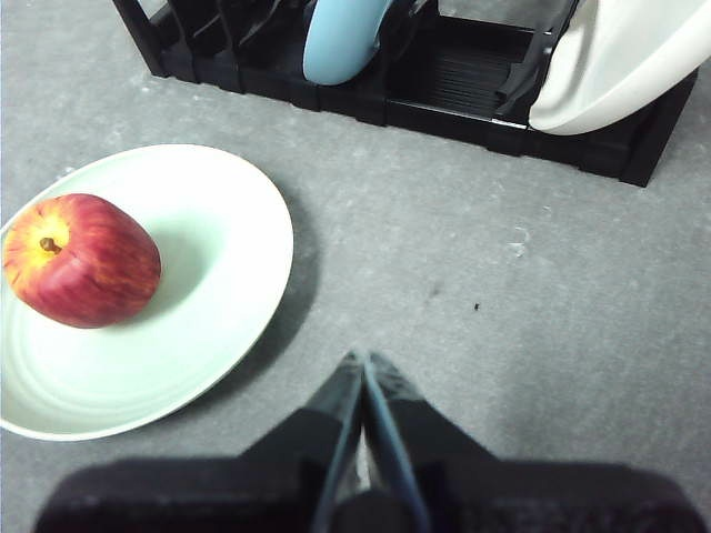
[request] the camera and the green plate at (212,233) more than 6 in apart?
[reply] yes
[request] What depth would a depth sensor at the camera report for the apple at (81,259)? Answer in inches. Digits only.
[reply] 9.5
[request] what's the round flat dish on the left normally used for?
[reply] It's a plate, normally used for serving or holding food.
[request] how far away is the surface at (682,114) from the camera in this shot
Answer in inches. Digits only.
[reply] 13.4
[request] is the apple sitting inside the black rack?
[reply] No, it's on the plate
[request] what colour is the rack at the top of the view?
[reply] Black
